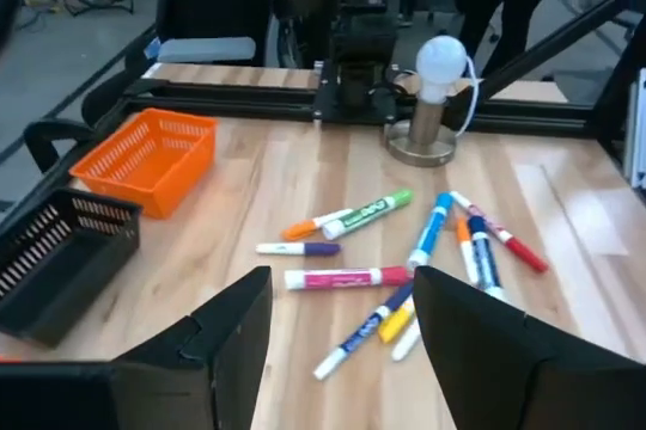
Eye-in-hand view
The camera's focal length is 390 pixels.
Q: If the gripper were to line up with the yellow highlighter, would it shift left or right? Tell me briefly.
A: My answer: right.
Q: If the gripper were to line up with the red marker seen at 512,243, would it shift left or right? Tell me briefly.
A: My answer: right.
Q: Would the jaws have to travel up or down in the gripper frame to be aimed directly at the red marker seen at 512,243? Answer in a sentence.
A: Go down.
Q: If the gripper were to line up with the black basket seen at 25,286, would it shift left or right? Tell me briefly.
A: My answer: left.
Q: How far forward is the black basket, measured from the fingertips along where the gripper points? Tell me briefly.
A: 23.8 cm from the fingertips.
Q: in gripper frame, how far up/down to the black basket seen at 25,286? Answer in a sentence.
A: You'd move 13.8 cm down.
